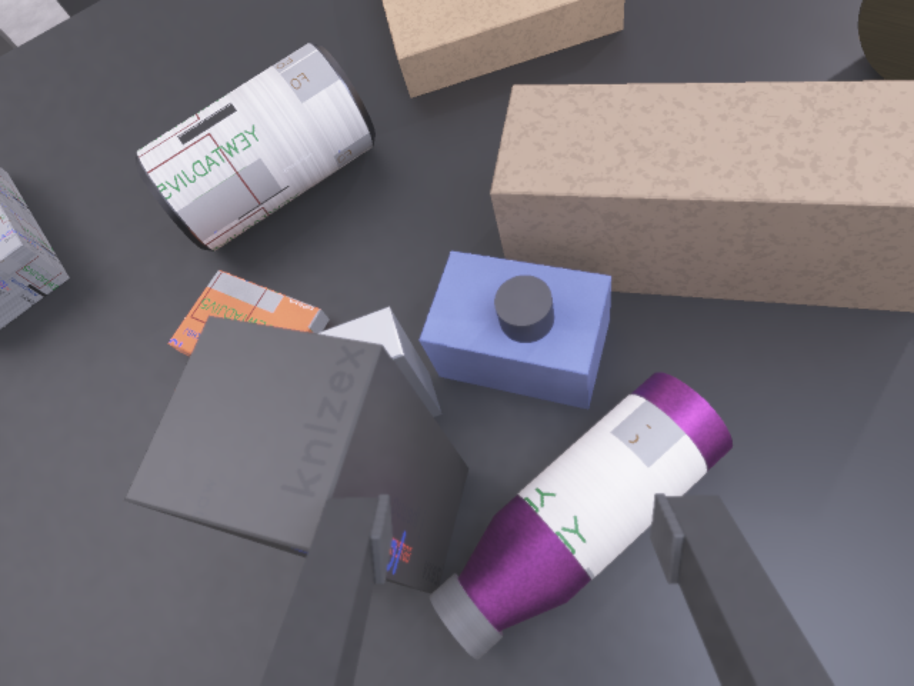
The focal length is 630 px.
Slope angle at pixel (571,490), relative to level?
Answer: about 12 deg
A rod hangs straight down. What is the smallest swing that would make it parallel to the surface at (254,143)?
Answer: about 46 deg
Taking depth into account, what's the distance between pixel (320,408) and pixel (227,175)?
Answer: about 21.6 centimetres
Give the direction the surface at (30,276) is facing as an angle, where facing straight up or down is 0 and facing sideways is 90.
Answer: about 90 deg
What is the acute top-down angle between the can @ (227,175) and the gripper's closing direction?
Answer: about 34 deg
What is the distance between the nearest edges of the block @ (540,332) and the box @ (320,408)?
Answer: about 4.1 centimetres
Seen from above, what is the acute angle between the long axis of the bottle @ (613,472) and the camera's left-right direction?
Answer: about 39 deg
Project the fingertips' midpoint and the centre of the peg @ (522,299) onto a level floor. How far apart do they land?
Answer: about 10.1 centimetres
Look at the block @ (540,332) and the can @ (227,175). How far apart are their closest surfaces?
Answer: about 10.8 centimetres
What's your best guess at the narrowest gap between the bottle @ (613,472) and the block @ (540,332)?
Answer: about 1.3 centimetres
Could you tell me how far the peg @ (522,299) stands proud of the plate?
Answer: about 1.7 centimetres
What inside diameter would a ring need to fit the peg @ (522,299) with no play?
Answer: about 2.4 centimetres
